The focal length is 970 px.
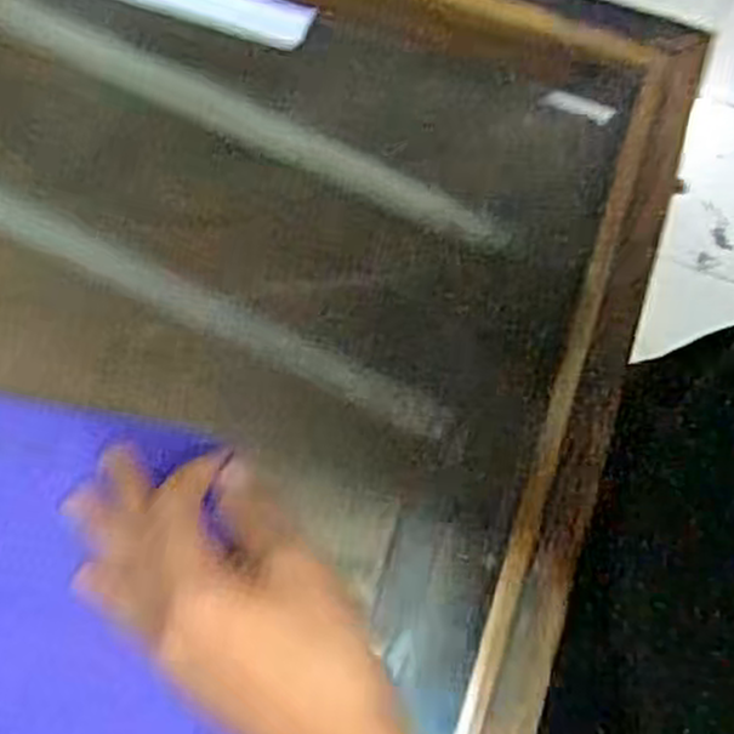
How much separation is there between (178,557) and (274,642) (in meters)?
0.051

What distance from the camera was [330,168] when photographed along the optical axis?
60.8cm

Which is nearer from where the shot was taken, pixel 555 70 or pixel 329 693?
pixel 329 693

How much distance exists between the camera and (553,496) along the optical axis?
481 millimetres

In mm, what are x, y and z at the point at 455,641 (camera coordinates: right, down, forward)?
(48, 151, 566)

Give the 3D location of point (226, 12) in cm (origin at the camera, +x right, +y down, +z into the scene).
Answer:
(-8.2, -20.7, 54.2)

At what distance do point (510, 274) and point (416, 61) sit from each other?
14.5 centimetres

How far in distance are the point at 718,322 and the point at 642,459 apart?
1102mm

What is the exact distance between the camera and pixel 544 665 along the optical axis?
47.3 cm

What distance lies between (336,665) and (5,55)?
18.88 inches

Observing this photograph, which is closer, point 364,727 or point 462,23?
point 364,727

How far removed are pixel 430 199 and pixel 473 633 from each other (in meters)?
0.255

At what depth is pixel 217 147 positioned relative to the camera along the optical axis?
2.054ft

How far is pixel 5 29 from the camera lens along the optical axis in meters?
0.624

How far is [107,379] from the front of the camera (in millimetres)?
596

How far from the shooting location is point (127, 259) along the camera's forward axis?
1.949 feet

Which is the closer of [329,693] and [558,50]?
[329,693]

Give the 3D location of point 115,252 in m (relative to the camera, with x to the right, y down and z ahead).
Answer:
(-0.159, -0.072, 0.596)

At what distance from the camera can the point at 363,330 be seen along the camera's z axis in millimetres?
609

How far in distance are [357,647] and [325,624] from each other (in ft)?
0.046

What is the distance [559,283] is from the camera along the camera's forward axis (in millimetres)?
585
